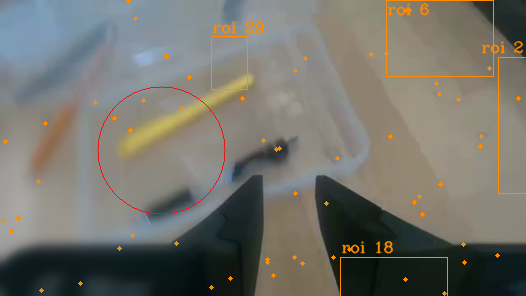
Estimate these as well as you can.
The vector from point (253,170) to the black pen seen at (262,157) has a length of 0.5 in.
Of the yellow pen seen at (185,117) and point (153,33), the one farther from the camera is point (153,33).
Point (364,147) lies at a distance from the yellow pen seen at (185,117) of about 6.2 in.
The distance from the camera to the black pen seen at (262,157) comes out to 8.6 in.
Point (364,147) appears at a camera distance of 8.1 in.
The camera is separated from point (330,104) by 8.8 in.
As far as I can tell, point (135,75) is 11.2 in from the camera.
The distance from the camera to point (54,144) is 10.7 in.
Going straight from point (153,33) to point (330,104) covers 8.7 in.
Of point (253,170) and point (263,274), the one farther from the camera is point (253,170).
